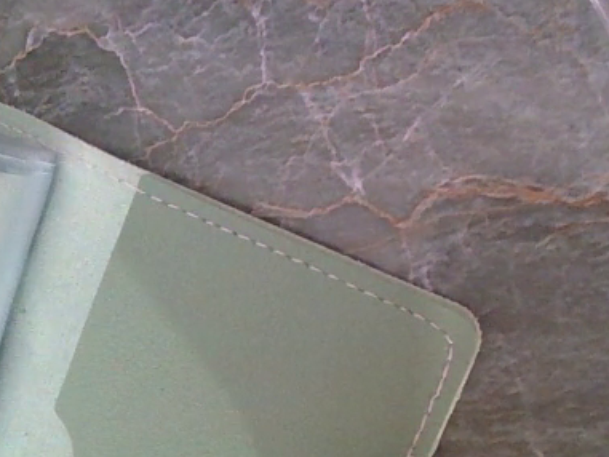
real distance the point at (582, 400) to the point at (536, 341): 1.1 cm
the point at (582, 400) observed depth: 8.5 cm
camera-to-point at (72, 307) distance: 11.0 cm
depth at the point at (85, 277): 10.9 cm
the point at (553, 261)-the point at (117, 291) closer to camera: the point at (553, 261)
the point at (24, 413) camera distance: 11.3 cm
